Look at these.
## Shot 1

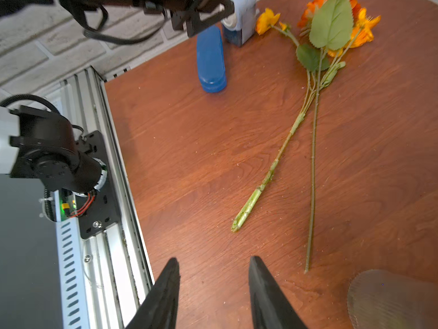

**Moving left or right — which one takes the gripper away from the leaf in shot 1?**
Left

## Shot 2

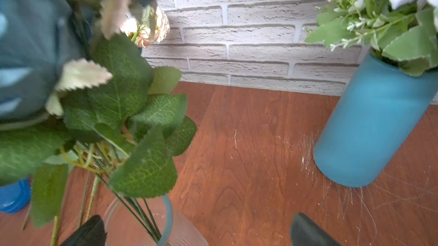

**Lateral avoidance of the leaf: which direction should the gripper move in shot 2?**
Right

